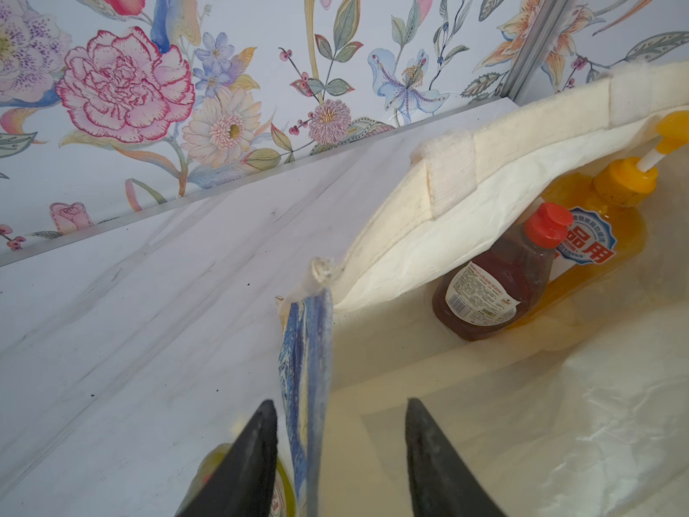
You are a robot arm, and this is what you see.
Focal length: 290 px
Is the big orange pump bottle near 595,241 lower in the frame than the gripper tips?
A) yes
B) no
B
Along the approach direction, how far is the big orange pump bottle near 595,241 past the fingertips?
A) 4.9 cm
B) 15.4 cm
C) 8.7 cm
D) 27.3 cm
B
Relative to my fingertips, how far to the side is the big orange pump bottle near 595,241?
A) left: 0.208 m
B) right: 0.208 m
B
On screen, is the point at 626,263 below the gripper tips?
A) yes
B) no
B
